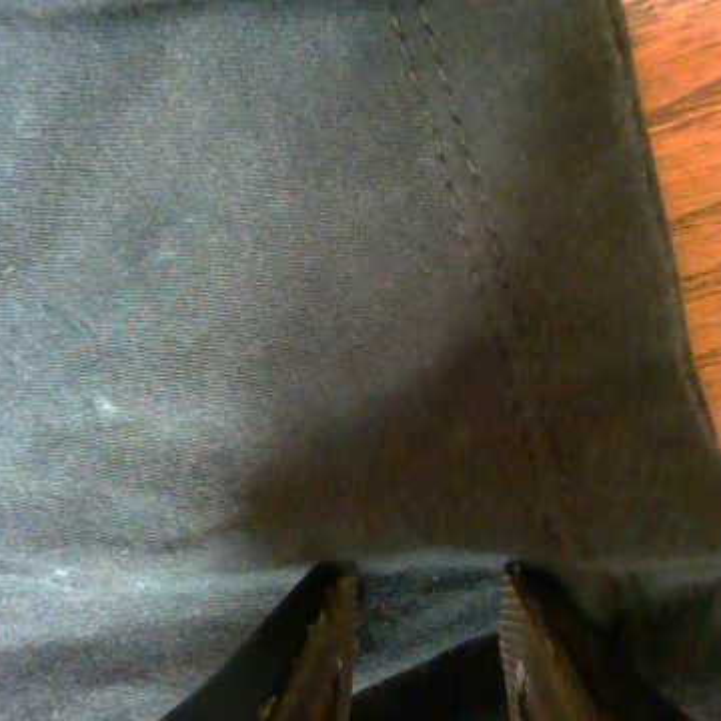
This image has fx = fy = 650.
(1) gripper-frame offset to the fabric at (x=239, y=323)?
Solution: left by 1.0in / up by 1.5in / forward by 0.3in
